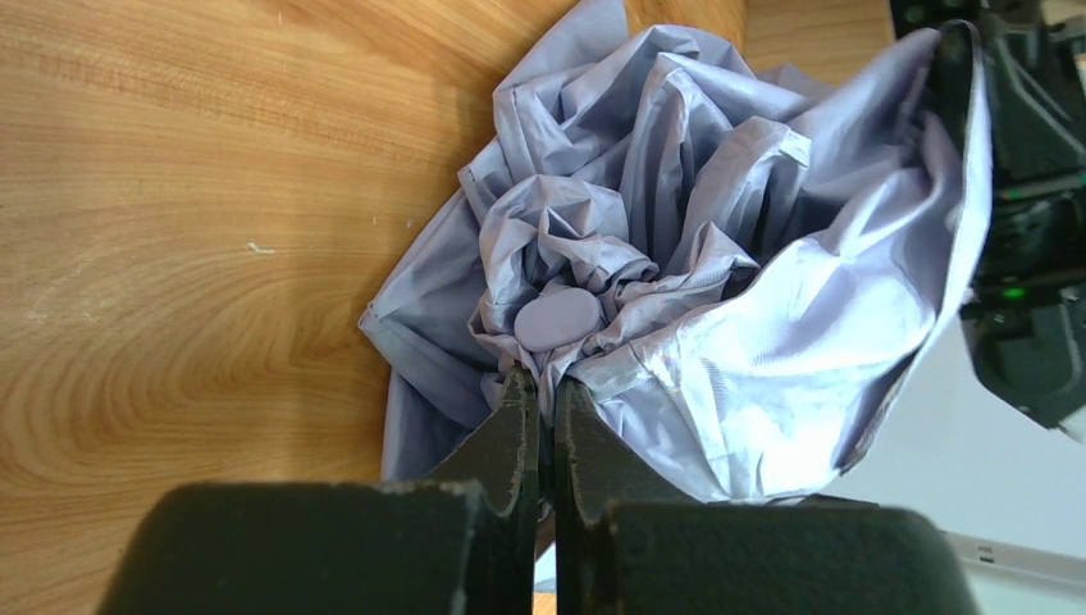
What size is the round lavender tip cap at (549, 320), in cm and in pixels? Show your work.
Real span ≈ 2.3 cm
Opposite edges: (513, 334), (600, 303)
Span in the image = √((600 − 513)² + (334 − 303)²) = 92 px
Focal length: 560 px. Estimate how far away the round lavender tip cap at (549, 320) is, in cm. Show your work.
Depth = focal length × real span / span in the image = 560 × 2.3 / 92 = 14.0 cm
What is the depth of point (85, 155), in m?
0.103
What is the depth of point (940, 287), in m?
0.170
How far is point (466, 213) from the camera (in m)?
0.182
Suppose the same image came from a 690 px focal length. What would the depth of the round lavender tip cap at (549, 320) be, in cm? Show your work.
Depth = focal length × real span / span in the image = 690 × 2.3 / 92 = 17.2 cm
